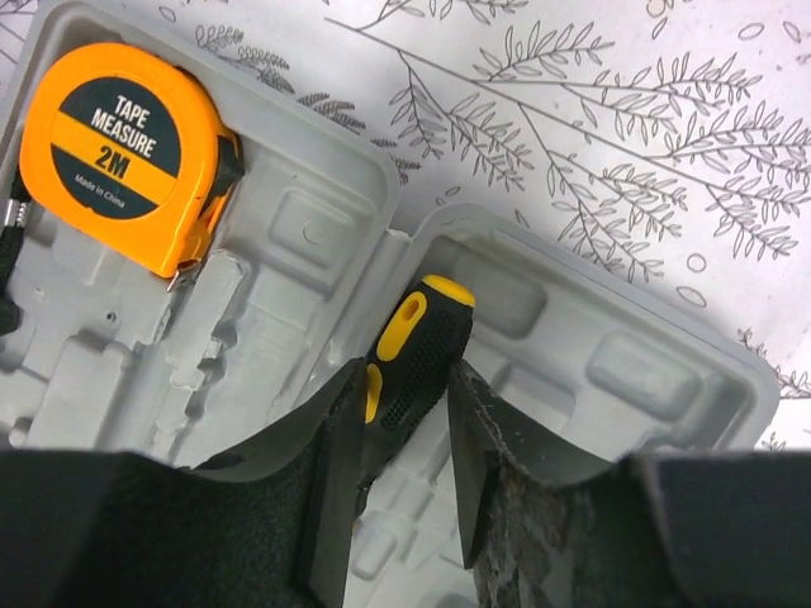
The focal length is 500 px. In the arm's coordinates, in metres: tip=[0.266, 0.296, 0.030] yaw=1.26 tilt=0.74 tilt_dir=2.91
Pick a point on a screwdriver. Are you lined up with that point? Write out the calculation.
Screwdriver: at (412, 355)
Spot straight below the gripper: (407, 371)
Offset right in the picture ≈ 0.002 m
Offset up in the picture ≈ 0.007 m
Picture right, in the arm's axes = (cos(yaw), sin(yaw)) = (cos(1.26), sin(1.26)) = (0.306, 0.952)
Picture up, in the arm's axes = (-sin(yaw), cos(yaw)) = (-0.952, 0.306)
Move = offset right × picture right + offset up × picture up = 0.002 × (0.306, 0.952) + 0.007 × (-0.952, 0.306) = (-0.006, 0.004) m
Target = tip + move = (0.266, 0.296) + (-0.006, 0.004) = (0.260, 0.300) m
Distance to move = √((-0.006)² + 0.004²) = 0.007 m
Lined up (within 0.02 m)? 0.007 < 0.02, so yes
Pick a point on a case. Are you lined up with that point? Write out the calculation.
Case: at (117, 361)
Spot straight below the gripper: (407, 371)
Offset right in the picture ≈ -0.099 m
Offset up in the picture ≈ 0.000 m
Picture right, in the arm's axes = (cos(yaw), sin(yaw)) = (cos(1.26), sin(1.26)) = (0.306, 0.952)
Picture up, in the arm's axes = (-sin(yaw), cos(yaw)) = (-0.952, 0.306)
Move = offset right × picture right + offset up × picture up = -0.099 × (0.306, 0.952) + 0.000 × (-0.952, 0.306) = (-0.030, -0.094) m
Target = tip + move = (0.266, 0.296) + (-0.030, -0.094) = (0.236, 0.202) m
Distance to move = √((-0.030)² + (-0.094)²) = 0.099 m
Lined up (within 0.02 m)? 0.099 ≥ 0.02, so no
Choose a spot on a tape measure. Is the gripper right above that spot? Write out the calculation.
Tape measure: at (131, 157)
Spot straight below the gripper: (407, 371)
Offset right in the picture ≈ -0.082 m
Offset up in the picture ≈ 0.064 m
Picture right, in the arm's axes = (cos(yaw), sin(yaw)) = (cos(1.26), sin(1.26)) = (0.306, 0.952)
Picture up, in the arm's axes = (-sin(yaw), cos(yaw)) = (-0.952, 0.306)
Move = offset right × picture right + offset up × picture up = -0.082 × (0.306, 0.952) + 0.064 × (-0.952, 0.306) = (-0.086, -0.058) m
Target = tip + move = (0.266, 0.296) + (-0.086, -0.058) = (0.180, 0.238) m
Distance to move = √((-0.086)² + (-0.058)²) = 0.104 m
Lined up (within 0.02 m)? 0.104 ≥ 0.02, so no
